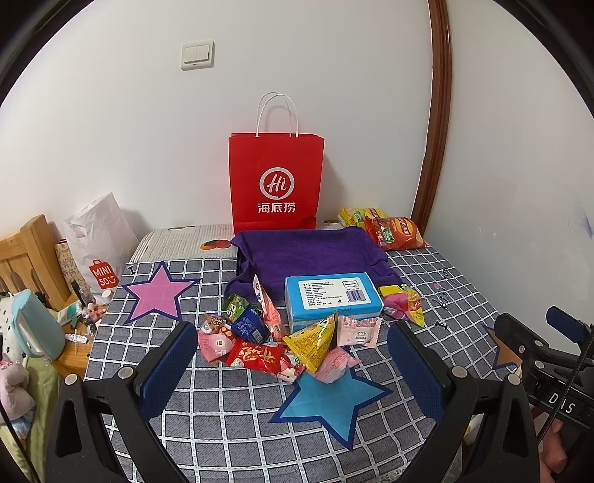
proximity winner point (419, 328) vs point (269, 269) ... Point (419, 328).
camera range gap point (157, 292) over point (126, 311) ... 5.7cm.
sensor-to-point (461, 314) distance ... 39.6cm.
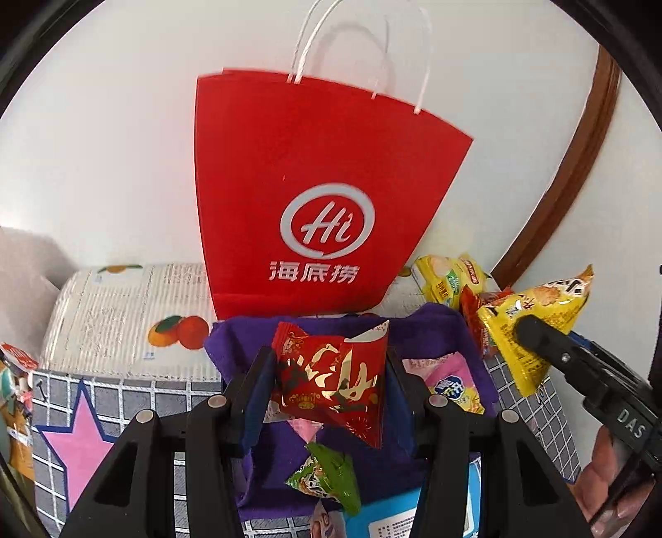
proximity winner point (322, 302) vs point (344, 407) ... Point (344, 407).
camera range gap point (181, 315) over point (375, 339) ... 18.5cm.
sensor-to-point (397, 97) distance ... 23.7cm.
